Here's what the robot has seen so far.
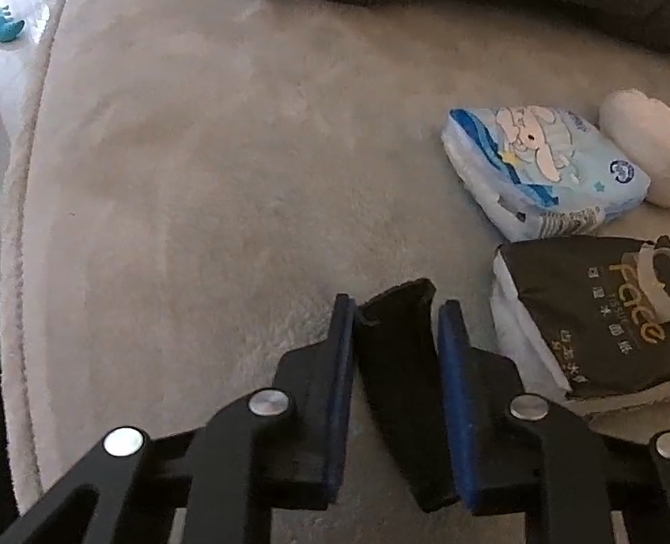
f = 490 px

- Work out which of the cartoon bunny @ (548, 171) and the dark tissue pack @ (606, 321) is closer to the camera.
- The dark tissue pack.
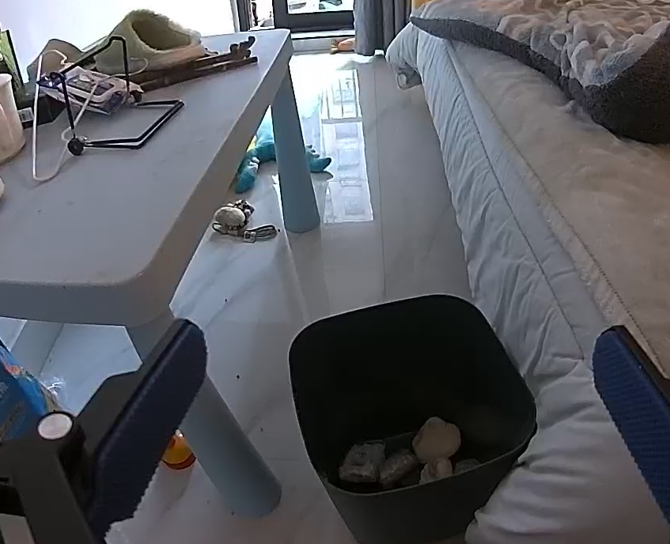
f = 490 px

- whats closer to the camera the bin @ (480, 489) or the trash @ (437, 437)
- The bin.
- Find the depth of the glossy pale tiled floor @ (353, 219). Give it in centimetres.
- Approximately 114.7 cm.
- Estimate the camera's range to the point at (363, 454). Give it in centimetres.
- Approximately 68.0 cm.
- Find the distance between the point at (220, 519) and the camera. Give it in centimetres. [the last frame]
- Approximately 63.9 cm.
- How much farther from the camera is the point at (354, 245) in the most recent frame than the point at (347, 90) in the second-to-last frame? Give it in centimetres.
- 90.5 cm.
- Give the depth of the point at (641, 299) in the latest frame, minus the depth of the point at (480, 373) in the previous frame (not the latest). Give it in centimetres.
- 21.5 cm.
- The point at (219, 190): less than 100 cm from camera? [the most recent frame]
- Yep.
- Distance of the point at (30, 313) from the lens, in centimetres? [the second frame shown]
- Approximately 37.6 cm.
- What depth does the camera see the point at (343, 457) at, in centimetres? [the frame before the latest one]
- Approximately 7.8 cm.
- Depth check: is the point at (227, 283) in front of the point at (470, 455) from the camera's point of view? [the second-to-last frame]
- Nope.
